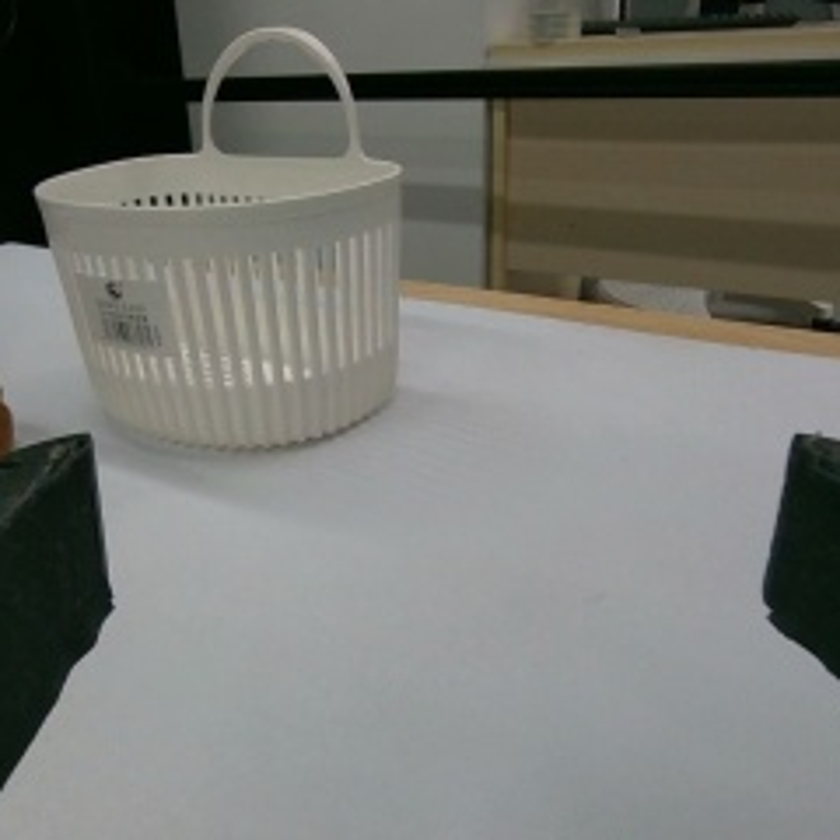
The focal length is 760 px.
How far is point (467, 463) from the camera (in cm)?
29.3
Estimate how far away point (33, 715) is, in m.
0.079
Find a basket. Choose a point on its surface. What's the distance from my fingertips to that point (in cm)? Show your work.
Where the fingertips would meet: pixel (425, 464), depth ≈ 11.2 cm
Basket: pixel (225, 253), depth ≈ 26.7 cm
Forward = object depth − fingertip depth = 26.7 − 11.2 = 15.5 cm
Right of the fingertips ≈ -5.8 cm
Down from the fingertips ≈ -6.5 cm
Total distance = √(forward² + right² + down²) = √(15.5² + (-5.8)² + (-6.5)²) = 17.8 cm
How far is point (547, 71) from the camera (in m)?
1.053
